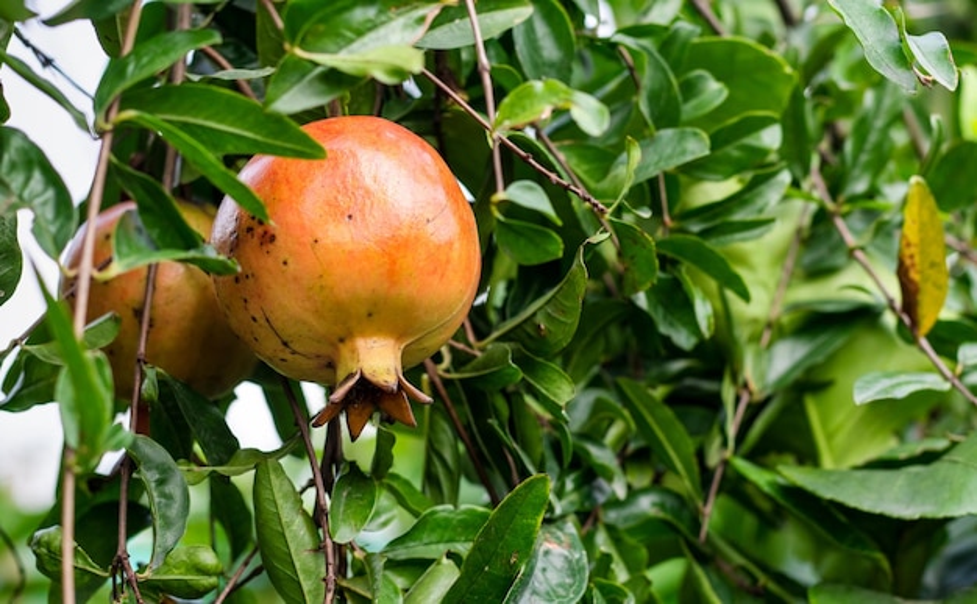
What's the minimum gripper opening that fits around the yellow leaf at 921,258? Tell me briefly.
In reality, the yellow leaf at 921,258 is 1.9 centimetres wide.

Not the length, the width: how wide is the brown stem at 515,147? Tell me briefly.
The brown stem at 515,147 is approximately 0.3 centimetres in width.

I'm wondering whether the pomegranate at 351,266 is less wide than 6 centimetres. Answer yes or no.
No

